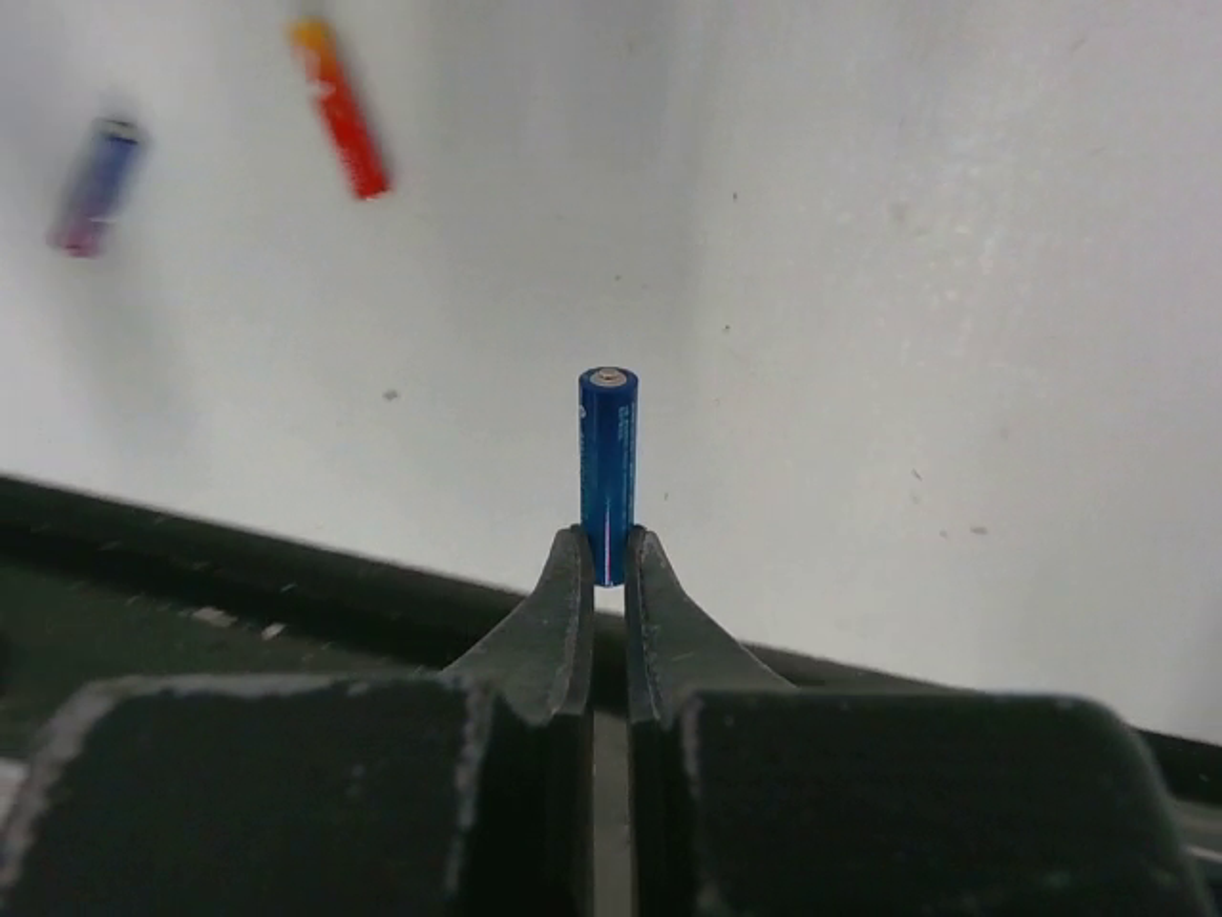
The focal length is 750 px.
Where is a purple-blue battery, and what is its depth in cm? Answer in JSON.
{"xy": [92, 186], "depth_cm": 20.8}
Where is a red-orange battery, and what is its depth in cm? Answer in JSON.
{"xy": [338, 81], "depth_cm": 18.6}
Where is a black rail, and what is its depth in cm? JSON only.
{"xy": [230, 554], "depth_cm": 28.0}
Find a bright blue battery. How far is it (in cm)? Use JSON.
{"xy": [610, 449], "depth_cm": 14.4}
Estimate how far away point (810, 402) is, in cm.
20.7
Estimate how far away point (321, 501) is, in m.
0.250
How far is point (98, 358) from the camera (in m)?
0.242
